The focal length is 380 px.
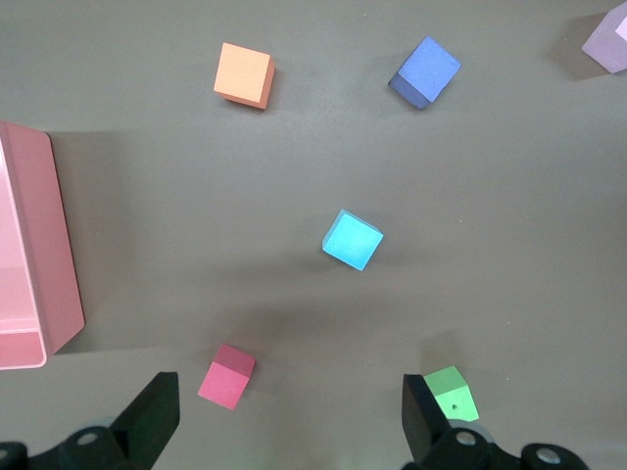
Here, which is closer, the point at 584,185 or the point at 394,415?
the point at 584,185

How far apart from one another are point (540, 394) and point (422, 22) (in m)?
0.614

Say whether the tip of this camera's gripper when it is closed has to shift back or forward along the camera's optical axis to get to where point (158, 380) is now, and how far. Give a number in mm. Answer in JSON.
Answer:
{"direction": "back", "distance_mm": 20}

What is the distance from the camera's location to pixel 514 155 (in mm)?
559

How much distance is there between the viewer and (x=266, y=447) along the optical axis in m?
0.638

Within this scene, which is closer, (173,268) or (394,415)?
(173,268)

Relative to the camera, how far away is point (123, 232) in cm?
57.1

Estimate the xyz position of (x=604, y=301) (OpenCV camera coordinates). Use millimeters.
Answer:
(460, 99, 600)

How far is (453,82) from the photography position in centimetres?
54.0

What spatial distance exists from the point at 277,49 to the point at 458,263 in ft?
1.354

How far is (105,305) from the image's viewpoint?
59.0cm

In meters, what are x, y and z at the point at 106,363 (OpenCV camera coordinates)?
(-0.339, 0.201, 0.607)

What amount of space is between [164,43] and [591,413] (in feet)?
2.917

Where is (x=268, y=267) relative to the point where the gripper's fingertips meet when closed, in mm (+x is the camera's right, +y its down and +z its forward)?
(-63, -18, 419)

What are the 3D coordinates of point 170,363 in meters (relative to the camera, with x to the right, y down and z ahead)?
(-0.235, 0.201, 0.609)

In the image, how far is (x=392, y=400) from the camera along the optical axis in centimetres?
62.6

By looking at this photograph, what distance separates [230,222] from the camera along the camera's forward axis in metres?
0.570

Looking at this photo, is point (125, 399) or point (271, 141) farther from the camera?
point (125, 399)

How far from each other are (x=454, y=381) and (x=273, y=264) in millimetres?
329

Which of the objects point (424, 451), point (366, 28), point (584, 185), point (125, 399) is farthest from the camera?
point (125, 399)

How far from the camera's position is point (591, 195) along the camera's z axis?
57.1 centimetres

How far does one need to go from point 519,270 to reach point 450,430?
21.79 inches

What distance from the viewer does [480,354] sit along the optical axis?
614 mm

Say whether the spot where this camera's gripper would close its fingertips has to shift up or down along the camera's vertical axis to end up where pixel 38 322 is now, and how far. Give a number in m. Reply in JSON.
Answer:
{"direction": "down", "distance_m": 0.044}

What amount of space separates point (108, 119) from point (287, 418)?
0.540 meters

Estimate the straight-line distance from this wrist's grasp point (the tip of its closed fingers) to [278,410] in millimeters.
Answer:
515

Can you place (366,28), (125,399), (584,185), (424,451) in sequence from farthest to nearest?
(125,399), (584,185), (366,28), (424,451)
